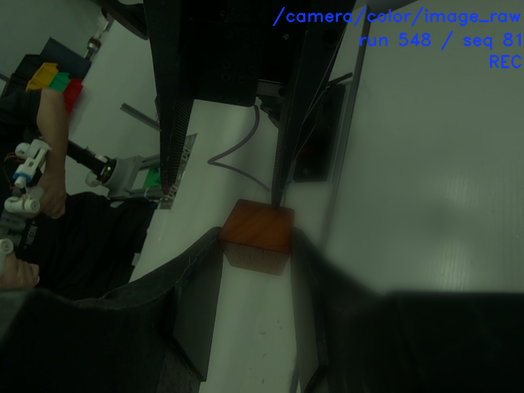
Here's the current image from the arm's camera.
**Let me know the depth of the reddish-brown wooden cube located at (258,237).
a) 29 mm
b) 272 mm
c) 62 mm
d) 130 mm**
d)

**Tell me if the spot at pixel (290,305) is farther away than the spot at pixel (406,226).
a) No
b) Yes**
b)

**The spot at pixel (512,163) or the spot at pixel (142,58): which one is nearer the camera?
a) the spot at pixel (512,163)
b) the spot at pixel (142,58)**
a)

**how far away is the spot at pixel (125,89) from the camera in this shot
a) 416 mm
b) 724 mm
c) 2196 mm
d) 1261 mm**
c)

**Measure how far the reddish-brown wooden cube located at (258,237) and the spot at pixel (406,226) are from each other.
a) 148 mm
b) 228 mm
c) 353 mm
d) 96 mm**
c)

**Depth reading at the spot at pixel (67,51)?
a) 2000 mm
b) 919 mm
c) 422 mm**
a)

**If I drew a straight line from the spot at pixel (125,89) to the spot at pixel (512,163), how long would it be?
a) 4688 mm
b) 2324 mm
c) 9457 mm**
b)

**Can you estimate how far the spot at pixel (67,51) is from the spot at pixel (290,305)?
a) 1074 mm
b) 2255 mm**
b)

